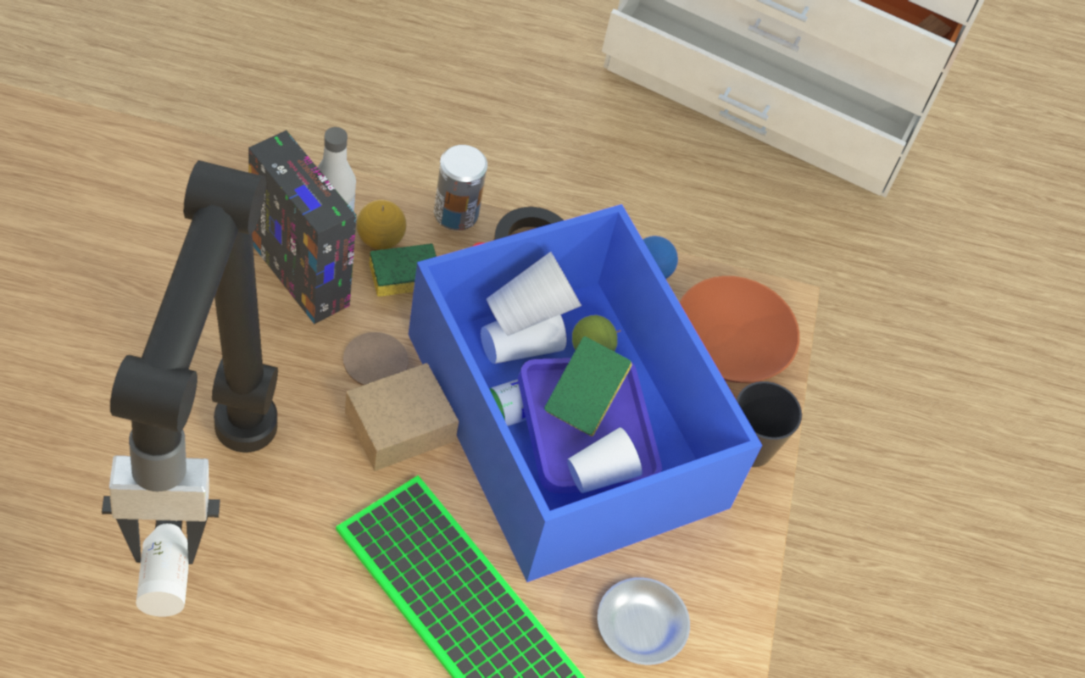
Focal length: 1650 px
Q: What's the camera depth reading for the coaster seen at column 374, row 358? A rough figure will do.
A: 7 ft
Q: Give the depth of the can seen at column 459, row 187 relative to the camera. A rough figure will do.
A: 8 ft
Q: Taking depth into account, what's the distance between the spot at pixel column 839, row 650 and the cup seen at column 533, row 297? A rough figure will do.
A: 3 ft
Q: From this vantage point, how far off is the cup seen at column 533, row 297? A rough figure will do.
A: 7 ft
